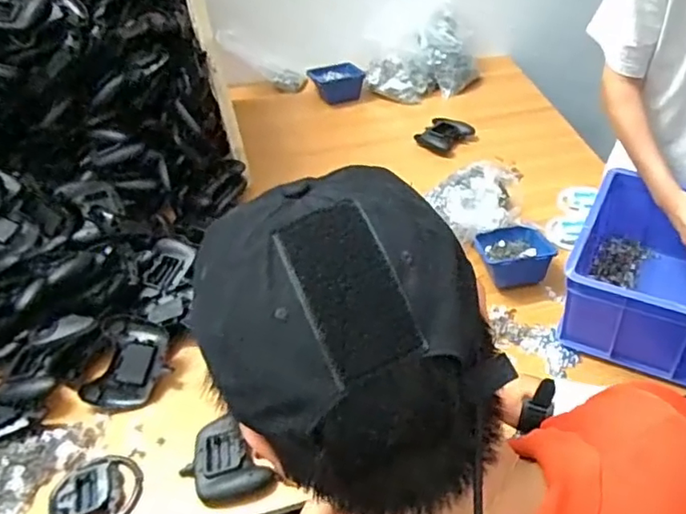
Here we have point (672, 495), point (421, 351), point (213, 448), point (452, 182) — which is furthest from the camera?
point (452, 182)

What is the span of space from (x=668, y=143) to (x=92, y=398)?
0.938 metres

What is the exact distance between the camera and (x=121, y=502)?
2.490 feet

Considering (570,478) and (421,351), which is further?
(570,478)

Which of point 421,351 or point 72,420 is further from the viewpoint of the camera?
point 72,420

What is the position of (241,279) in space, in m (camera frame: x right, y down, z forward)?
(-0.049, 0.011, 0.321)

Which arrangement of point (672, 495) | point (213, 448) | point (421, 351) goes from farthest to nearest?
point (213, 448) → point (672, 495) → point (421, 351)

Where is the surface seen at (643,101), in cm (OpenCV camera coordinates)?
(48.7, -25.5, 85.5)

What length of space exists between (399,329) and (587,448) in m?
0.185

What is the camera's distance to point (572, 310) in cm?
77.1

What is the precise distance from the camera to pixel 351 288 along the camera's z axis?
11.95 inches

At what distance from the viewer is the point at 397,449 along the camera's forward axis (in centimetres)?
30.7

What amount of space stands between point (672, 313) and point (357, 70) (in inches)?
39.57

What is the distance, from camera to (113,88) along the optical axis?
1.100 metres

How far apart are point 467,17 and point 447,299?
1.414m

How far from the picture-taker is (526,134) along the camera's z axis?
1.274 m

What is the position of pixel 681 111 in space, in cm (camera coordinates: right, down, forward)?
(54.2, -23.5, 83.2)

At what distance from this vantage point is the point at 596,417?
40.6cm

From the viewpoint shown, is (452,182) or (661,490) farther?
(452,182)

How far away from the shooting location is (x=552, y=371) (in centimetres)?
79.6

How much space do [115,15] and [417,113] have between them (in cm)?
61.4

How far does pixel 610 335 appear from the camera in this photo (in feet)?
2.471

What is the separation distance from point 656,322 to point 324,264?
0.583 meters
